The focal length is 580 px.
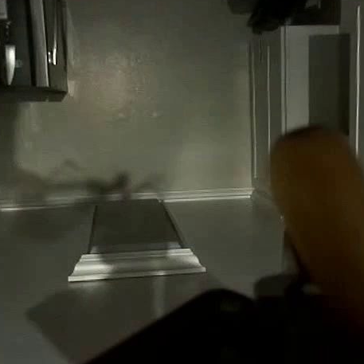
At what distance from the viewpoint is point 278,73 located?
3.387 meters

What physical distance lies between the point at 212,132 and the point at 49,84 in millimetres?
1194

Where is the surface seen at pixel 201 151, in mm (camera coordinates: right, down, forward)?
(136, -200, 3910)

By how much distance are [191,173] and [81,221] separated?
946 millimetres

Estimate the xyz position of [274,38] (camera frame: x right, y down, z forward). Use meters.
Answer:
(0.547, -0.835, 3.436)

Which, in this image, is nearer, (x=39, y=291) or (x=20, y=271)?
(x=39, y=291)

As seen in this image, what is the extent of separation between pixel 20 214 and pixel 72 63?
3.239 feet

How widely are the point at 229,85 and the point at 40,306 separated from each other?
7.865 feet

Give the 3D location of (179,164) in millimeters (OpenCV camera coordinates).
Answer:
(-12, -109, 3889)

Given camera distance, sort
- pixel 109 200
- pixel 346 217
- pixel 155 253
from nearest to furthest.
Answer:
1. pixel 346 217
2. pixel 155 253
3. pixel 109 200

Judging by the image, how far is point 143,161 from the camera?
384.0cm

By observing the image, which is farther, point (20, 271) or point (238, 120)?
point (238, 120)

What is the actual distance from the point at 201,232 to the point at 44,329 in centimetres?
134.6

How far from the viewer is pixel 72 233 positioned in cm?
293.3

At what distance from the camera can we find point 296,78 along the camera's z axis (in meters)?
3.323

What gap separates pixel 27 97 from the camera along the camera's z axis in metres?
3.302

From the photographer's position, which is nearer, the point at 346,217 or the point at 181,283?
the point at 346,217

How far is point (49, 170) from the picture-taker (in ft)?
12.239

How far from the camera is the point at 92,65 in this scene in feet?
12.227

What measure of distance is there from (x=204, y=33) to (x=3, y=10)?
1.357 m

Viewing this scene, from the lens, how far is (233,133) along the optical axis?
3.940 m

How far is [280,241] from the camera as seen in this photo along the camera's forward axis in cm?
272.2

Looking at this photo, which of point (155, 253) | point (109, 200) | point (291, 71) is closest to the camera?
point (155, 253)
